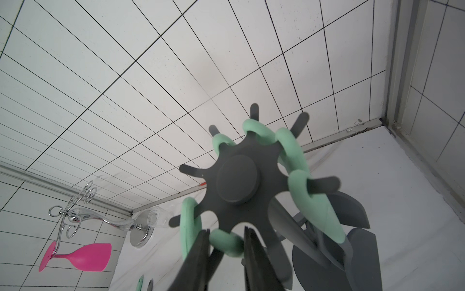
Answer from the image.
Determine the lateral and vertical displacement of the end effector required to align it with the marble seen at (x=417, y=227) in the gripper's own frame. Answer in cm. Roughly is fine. Right: 36 centimetres; down: 18 centimetres.
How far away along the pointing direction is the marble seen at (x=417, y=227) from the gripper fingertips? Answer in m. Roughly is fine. 0.15 metres.
